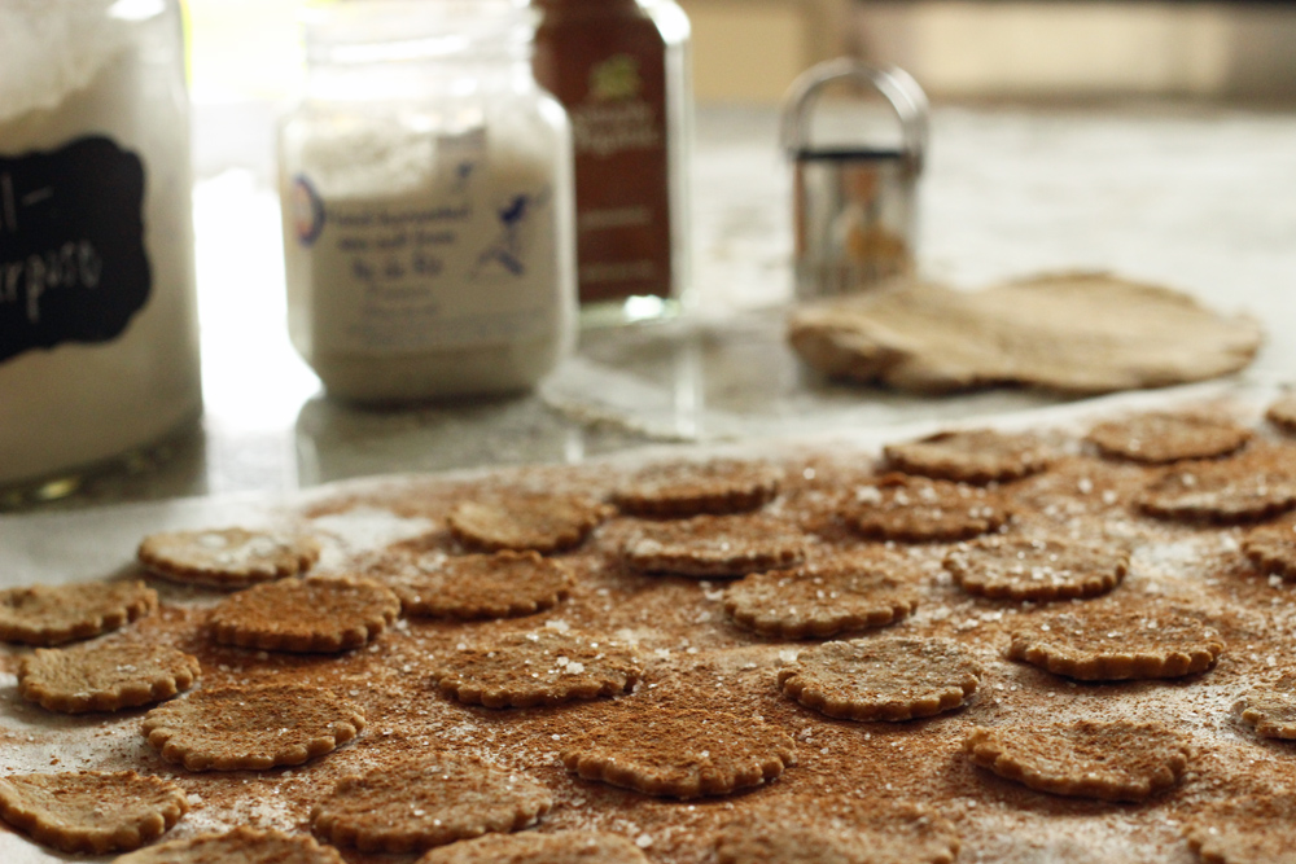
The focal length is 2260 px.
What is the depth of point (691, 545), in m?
0.505
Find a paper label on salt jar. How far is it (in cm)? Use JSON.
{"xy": [432, 258], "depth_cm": 57.4}
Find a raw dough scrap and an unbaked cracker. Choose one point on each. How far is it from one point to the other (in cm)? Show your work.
Raw dough scrap: at (1025, 336), depth ≈ 64.0 cm
Unbaked cracker: at (428, 803), depth ≈ 41.5 cm
Offset across the image ≈ 17.5 cm
Depth offset = 64.0 − 41.5 = 22.5 cm
Distance = √(offset across the image² + depth offset²) = √(17.5² + 22.5²) = 28.5 cm
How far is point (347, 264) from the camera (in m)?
0.574
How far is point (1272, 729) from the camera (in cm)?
42.7
